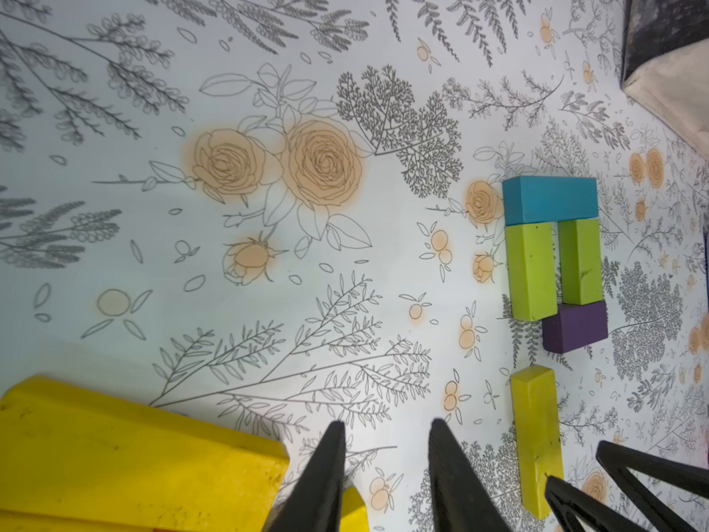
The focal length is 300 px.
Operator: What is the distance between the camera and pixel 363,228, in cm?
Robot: 15.6 cm
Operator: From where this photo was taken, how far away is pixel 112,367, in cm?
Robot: 11.8 cm
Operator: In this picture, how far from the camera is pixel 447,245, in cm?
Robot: 17.7 cm
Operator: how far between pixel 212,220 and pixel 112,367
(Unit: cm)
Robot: 6.1 cm
